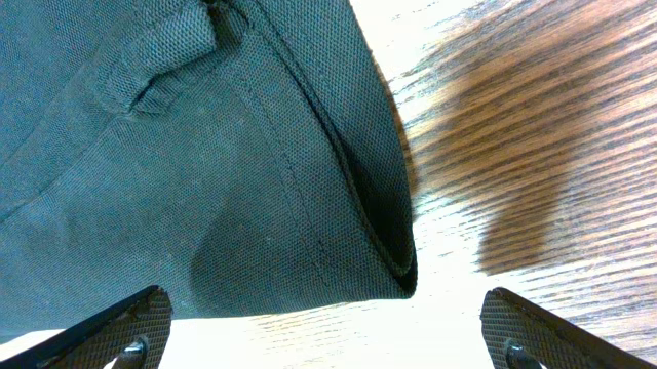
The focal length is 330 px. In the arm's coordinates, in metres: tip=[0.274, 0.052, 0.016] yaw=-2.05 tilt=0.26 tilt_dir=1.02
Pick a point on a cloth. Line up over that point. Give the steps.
Cloth: at (203, 172)
Spot straight below the gripper: (334, 279)
Error right in the picture: about -0.050 m
Error up in the picture: about 0.027 m
Picture right, in the arm's axes = (cos(yaw), sin(yaw)) = (cos(-2.05), sin(-2.05)) = (-0.461, -0.887)
Picture up, in the arm's axes = (-sin(yaw), cos(yaw)) = (0.887, -0.461)
Move = error right * picture right + error up * picture up = -0.050 * (-0.461, -0.887) + 0.027 * (0.887, -0.461) = (0.047, 0.032) m
New position = tip + move = (0.274, 0.052) + (0.047, 0.032) = (0.321, 0.084) m
Length of the move = sqrt(0.047^2 + 0.032^2) = 0.057 m
Lined up before moving (within 0.02 m)? 0.057 >= 0.02, so no
